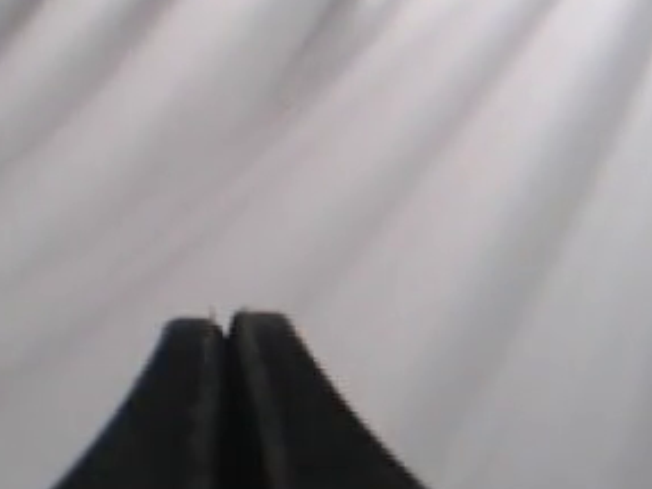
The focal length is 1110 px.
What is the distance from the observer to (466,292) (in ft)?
3.269

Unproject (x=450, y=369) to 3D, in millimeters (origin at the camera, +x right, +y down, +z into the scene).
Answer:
(104, 104, 974)

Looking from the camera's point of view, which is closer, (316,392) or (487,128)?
(316,392)

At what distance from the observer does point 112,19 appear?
1.047 metres

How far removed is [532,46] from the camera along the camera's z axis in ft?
3.484

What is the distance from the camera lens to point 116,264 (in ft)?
3.160

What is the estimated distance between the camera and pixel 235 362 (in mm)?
109

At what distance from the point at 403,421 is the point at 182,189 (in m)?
0.276

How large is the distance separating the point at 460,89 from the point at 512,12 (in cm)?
9.9

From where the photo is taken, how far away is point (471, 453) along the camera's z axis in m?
0.954

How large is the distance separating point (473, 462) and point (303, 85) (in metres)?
0.366

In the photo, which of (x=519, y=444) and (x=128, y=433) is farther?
(x=519, y=444)

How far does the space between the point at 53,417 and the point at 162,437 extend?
862 millimetres

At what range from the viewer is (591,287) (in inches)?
39.81

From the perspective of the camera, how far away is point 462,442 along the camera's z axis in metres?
0.955

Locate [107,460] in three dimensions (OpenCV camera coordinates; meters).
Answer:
(-0.017, 0.017, 0.087)

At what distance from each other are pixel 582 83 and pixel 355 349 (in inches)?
13.34

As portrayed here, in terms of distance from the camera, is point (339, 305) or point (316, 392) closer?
point (316, 392)

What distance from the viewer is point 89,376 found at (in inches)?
36.66

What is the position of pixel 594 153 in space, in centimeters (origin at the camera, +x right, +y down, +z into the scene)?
(24.3, -8.4, 105.0)
